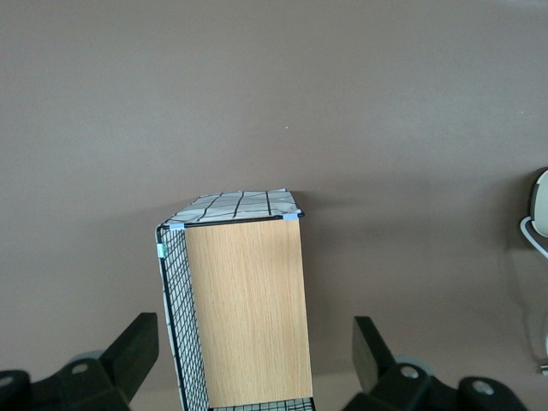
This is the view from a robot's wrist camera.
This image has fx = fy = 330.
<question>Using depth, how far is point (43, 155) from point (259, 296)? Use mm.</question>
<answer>445 millimeters</answer>
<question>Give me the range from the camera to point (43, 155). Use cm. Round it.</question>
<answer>56 centimeters</answer>
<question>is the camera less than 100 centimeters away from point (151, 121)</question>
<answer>yep</answer>
